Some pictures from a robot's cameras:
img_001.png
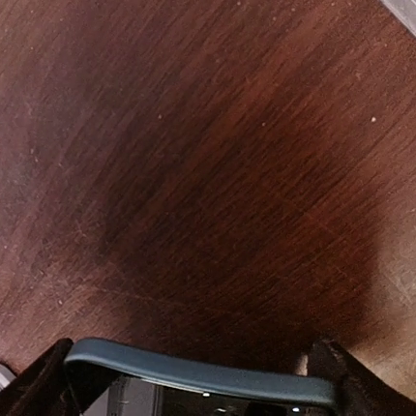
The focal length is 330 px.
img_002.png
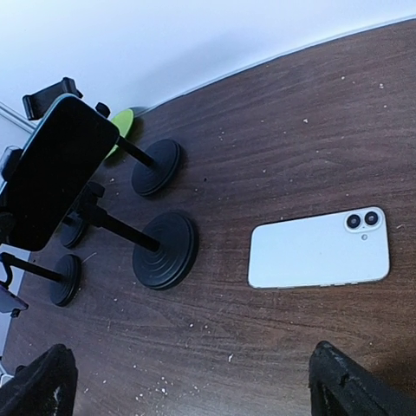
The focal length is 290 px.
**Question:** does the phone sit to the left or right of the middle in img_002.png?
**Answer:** right

